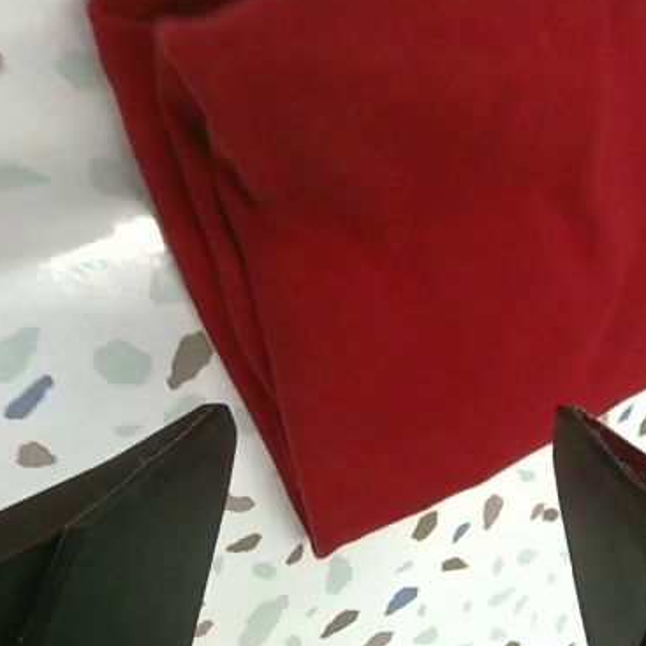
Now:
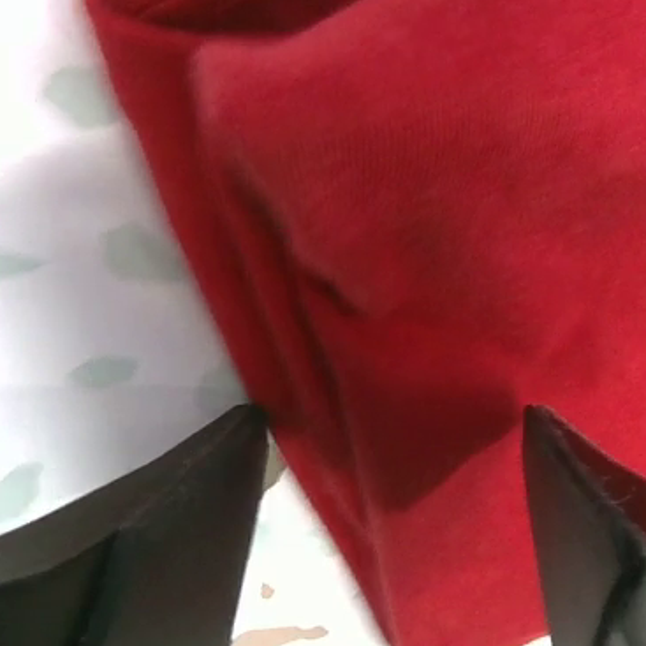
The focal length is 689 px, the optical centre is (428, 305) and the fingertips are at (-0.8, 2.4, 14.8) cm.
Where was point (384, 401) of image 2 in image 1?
[281, 281]
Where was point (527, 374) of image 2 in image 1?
[379, 263]
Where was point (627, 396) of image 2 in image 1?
[459, 290]
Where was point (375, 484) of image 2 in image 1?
[278, 358]
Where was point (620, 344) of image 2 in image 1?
[445, 245]
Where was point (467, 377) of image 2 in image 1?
[337, 268]
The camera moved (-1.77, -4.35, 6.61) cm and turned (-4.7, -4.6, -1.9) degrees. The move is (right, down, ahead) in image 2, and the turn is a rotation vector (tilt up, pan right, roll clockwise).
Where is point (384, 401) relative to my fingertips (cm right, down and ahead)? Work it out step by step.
Match in image 1: (281, 281)
Lens distortion: small
Corrected for the turn = (281, 281) rotated by (4.7, 4.6, 1.9) degrees = (339, 221)
Parallax in y = 221 - 401 = -180 px
Pixels from centre = 221 - 305 = -84 px
Depth = (focal length * move down - pixels from centre * move ahead) / parallax = (689 * (-4.35) - (-84) * 6.61) / (-180) = (-2997.15 - (-555.24)) / (-180) = -2441.91 / (-180) = 13.6 cm
Right of the camera = (x - centre x) * depth / focal length = (384 - 428) * 13.6 / 689 = -0.9 cm
Down from the camera = (y - centre y) * depth / focal length = (401 - 305) * 13.6 / 689 = 1.9 cm
Offset = (right, down, depth) - fingertips = (-0.9, 1.9, 13.6) - (-0.8, 2.4, 14.8) = (-0.1, -0.5, -1.2) cm
Is that point where the fingertips would close? maybe
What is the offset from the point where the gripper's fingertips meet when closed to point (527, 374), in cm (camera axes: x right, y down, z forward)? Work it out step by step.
Match in image 1: (379, 263)
Lens distortion: small
Corrected for the turn = (379, 263) rotated by (4.7, 4.6, 1.9) degrees = (437, 205)
Parallax in y = 205 - 374 = -169 px
Pixels from centre = 205 - 305 = -100 px
Depth = (focal length * move down - pixels from centre * move ahead) / parallax = (689 * (-4.35) - (-100) * 6.61) / (-169) = (-2997.15 - (-661)) / (-169) = -2336.15 / (-169) = 13.8 cm
Right of the camera = (x - centre x) * depth / focal length = (527 - 428) * 13.8 / 689 = 2.0 cm
Down from the camera = (y - centre y) * depth / focal length = (374 - 305) * 13.8 / 689 = 1.4 cm
Offset = (right, down, depth) - fingertips = (2.0, 1.4, 13.8) - (-0.8, 2.4, 14.8) = (2.8, -1.0, -1.0) cm
Is that point where the fingertips would close? maybe
